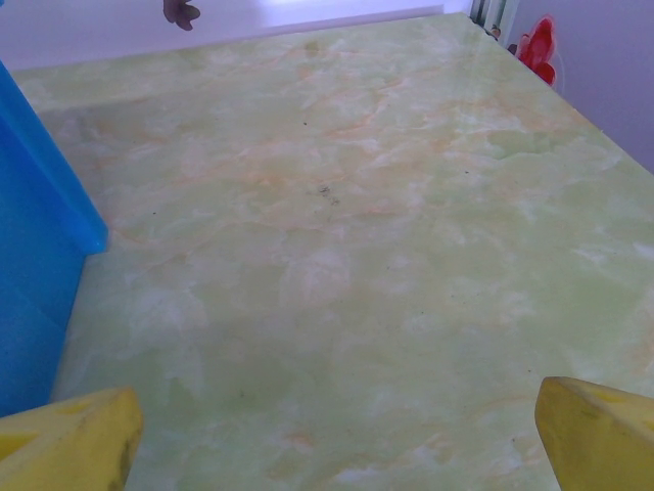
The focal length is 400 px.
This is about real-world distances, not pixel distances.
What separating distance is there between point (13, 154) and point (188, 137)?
5.00 inches

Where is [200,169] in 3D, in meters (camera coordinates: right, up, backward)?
(-0.079, 0.047, -0.244)

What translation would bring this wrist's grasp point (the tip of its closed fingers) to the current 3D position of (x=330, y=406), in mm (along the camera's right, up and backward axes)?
(-1, -25, -58)

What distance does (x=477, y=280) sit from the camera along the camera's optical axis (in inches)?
7.29

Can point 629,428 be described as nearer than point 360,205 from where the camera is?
Yes

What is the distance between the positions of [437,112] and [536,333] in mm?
171

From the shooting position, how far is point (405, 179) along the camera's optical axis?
9.13 inches

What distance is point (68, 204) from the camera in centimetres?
17.4

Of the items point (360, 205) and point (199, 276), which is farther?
point (360, 205)

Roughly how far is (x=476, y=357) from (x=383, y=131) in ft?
0.53

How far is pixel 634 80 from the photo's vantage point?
30.1 cm

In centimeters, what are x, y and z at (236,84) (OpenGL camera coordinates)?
(-7.3, 12.6, -31.0)

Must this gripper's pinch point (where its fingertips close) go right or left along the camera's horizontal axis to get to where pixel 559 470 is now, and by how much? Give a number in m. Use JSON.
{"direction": "right", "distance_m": 0.048}

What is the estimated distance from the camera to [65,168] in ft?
0.56

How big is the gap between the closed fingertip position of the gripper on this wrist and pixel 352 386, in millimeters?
66

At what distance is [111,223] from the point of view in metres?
0.22

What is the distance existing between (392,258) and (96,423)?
143 mm

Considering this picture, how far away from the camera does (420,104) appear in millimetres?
283

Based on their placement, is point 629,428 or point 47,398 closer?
point 629,428

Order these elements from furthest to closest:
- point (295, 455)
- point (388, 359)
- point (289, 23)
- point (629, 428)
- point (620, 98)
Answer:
1. point (289, 23)
2. point (620, 98)
3. point (388, 359)
4. point (295, 455)
5. point (629, 428)

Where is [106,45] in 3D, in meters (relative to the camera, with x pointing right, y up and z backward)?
(-0.212, 0.191, -0.375)

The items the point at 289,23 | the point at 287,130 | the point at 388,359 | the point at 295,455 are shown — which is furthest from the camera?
the point at 289,23

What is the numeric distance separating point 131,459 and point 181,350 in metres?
0.08

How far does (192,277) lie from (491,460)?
0.481ft

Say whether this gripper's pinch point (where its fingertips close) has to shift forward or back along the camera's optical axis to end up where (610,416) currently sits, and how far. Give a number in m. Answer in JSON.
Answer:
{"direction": "back", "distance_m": 0.023}

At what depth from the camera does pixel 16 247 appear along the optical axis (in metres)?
0.15

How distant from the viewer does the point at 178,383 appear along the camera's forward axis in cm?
15.9
